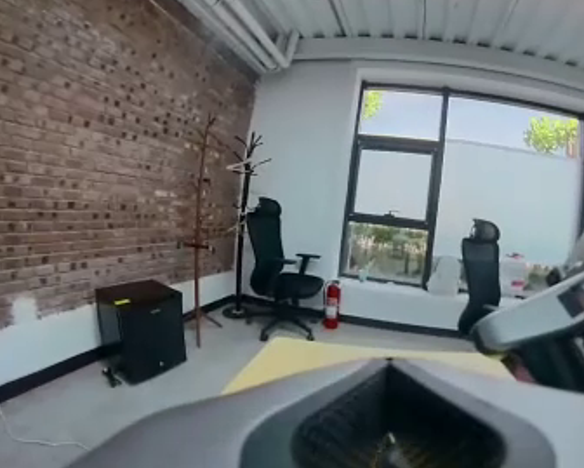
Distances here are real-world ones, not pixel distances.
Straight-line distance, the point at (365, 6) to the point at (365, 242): 2.23 m.
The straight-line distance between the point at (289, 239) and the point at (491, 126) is 2.39 m.
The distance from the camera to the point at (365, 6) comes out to 1.73 m.
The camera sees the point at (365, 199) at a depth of 2.58 m.
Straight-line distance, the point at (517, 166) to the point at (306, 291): 2.36 m.
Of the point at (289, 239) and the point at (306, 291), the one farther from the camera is the point at (289, 239).
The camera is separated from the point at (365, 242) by 2.60 m.
